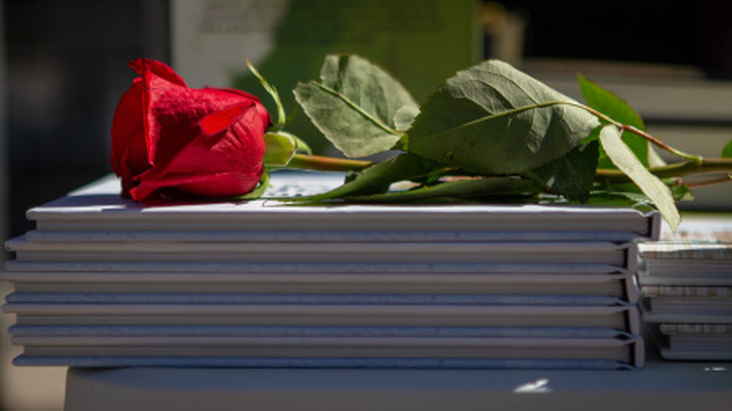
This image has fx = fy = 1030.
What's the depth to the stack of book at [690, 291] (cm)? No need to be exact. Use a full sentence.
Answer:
The z-distance from the camera to the stack of book at [690, 291] is 40 centimeters.
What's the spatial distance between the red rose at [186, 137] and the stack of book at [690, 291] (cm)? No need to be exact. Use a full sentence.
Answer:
The vector from the red rose at [186, 137] to the stack of book at [690, 291] has a length of 20 centimeters.
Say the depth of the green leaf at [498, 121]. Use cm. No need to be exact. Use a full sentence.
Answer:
The estimated depth of the green leaf at [498, 121] from the camera is 40 centimeters.
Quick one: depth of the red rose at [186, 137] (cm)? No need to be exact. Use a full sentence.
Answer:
Measured from the camera, the red rose at [186, 137] is 40 centimeters away.
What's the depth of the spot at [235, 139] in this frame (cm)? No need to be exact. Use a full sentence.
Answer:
The camera sees the spot at [235, 139] at a depth of 40 centimeters.
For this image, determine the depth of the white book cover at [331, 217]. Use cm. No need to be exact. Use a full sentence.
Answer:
The white book cover at [331, 217] lies at roughly 38 centimeters from the camera.
